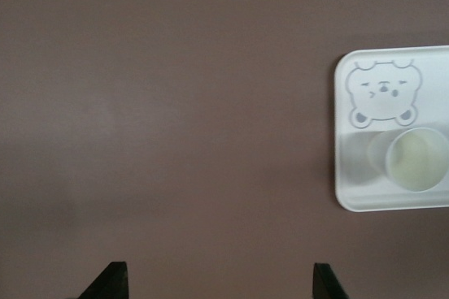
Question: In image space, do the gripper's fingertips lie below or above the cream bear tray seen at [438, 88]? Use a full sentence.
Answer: In the shot, the gripper's fingertips are below the cream bear tray seen at [438, 88].

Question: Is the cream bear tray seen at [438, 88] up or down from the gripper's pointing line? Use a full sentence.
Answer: In the tool frame, the vertical direction toward the cream bear tray seen at [438, 88] is up.

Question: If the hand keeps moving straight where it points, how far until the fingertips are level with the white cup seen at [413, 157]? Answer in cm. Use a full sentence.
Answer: The axial distance from the jaws to the white cup seen at [413, 157] is 28.1 cm.

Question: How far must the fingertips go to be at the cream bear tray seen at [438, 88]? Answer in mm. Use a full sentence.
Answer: The distance from the fingertips to the cream bear tray seen at [438, 88] is 418 mm.

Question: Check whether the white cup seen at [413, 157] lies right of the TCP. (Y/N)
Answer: Y

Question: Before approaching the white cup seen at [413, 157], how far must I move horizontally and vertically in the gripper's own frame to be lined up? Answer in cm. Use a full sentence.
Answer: The in-plane displacement from the gripper axis to the white cup seen at [413, 157] amounts to 25.3 cm to the right and 4.3 cm up.

